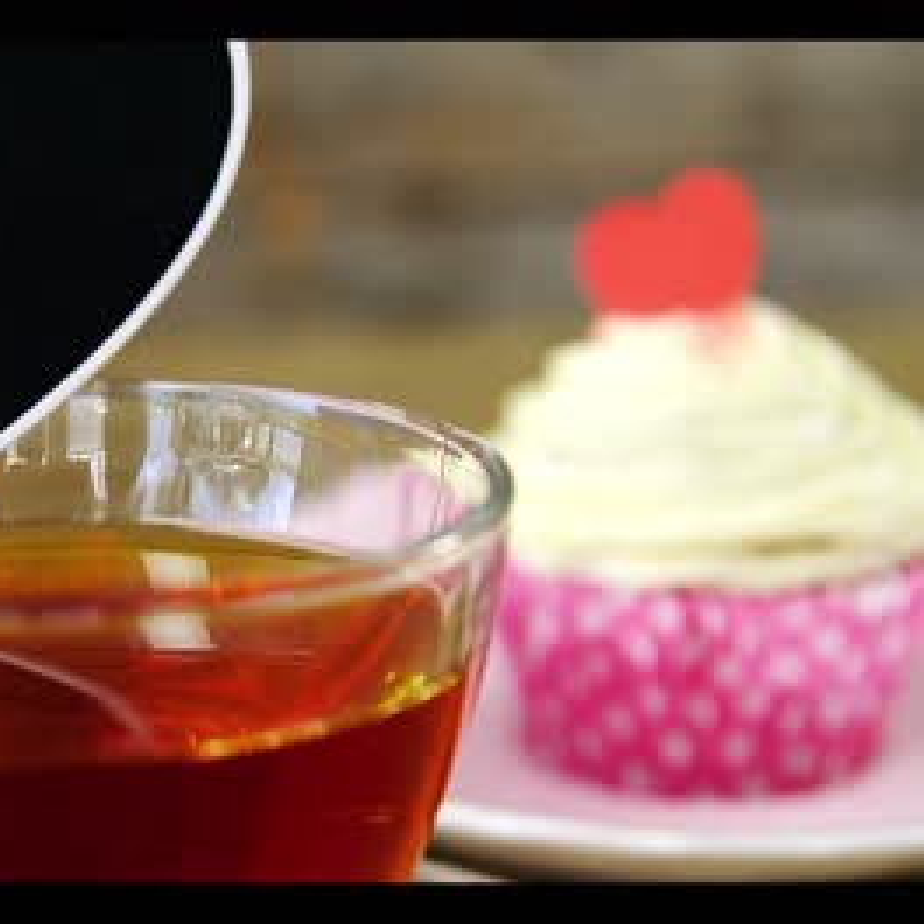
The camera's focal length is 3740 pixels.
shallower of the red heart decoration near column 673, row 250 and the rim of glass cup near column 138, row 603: the rim of glass cup
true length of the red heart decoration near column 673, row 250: 3 cm
